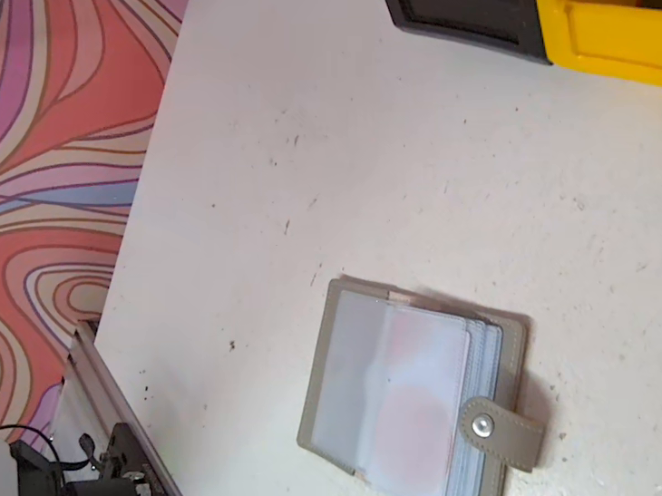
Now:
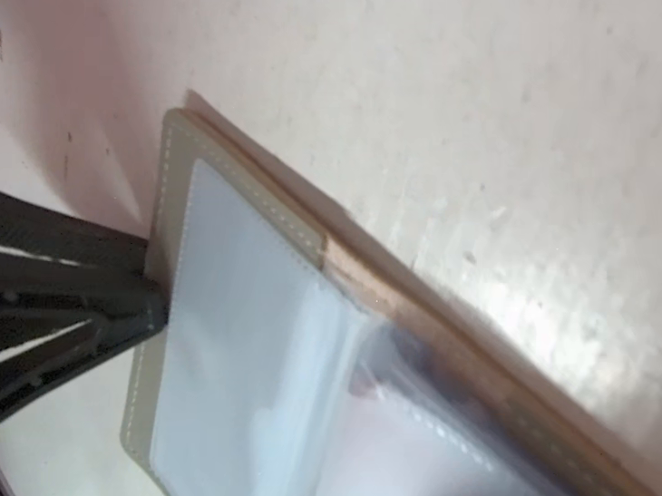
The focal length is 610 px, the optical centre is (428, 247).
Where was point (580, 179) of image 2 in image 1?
[523, 255]
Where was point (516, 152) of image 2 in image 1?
[507, 249]
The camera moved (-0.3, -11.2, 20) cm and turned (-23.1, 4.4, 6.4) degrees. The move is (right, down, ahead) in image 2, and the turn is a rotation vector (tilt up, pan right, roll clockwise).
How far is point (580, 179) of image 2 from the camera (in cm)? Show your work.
In image 1: (523, 255)
Lens distortion: small
Corrected for the turn = (523, 255) rotated by (23.1, -4.4, -6.4) degrees = (467, -11)
Parallax in y = -11 - 179 = -190 px
Pixels from centre = -11 - 247 = -258 px
Depth = (focal length * move down - pixels from centre * move ahead) / parallax = (610 * (-11.2) - (-258) * 20) / (-190) = (-6832 - (-5160)) / (-190) = -1672 / (-190) = 8.8 cm
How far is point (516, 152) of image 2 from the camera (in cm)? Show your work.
In image 1: (507, 249)
Lens distortion: small
Corrected for the turn = (507, 249) rotated by (23.1, -4.4, -6.4) degrees = (449, -17)
Parallax in y = -17 - 152 = -169 px
Pixels from centre = -17 - 247 = -264 px
Depth = (focal length * move down - pixels from centre * move ahead) / parallax = (610 * (-11.2) - (-264) * 20) / (-169) = (-6832 - (-5280)) / (-169) = -1552 / (-169) = 9.2 cm
